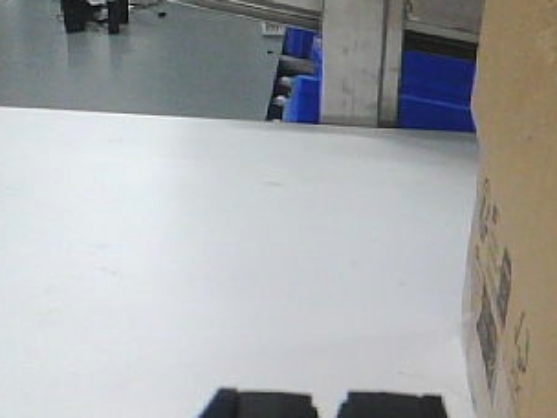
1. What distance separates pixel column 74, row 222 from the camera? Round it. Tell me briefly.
The estimated depth of pixel column 74, row 222 from the camera is 0.57m.
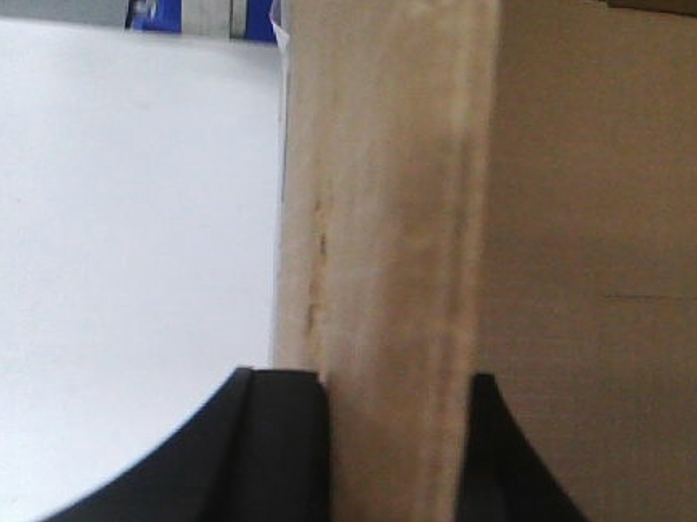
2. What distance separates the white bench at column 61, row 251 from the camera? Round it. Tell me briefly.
The estimated depth of the white bench at column 61, row 251 from the camera is 0.59m.
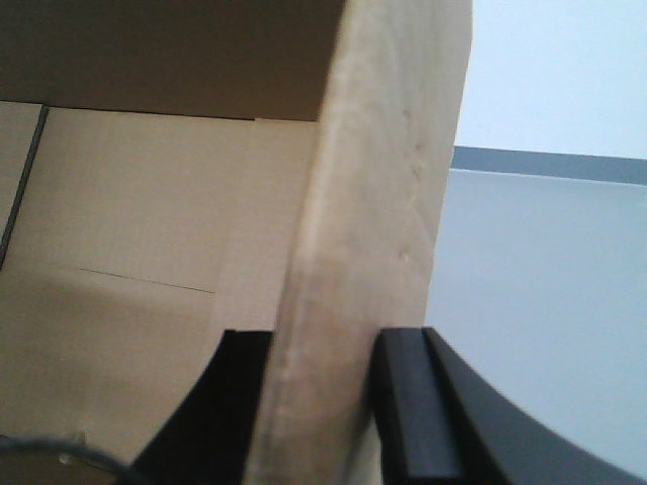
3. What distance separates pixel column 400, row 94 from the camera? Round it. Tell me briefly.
The estimated depth of pixel column 400, row 94 from the camera is 0.12m.
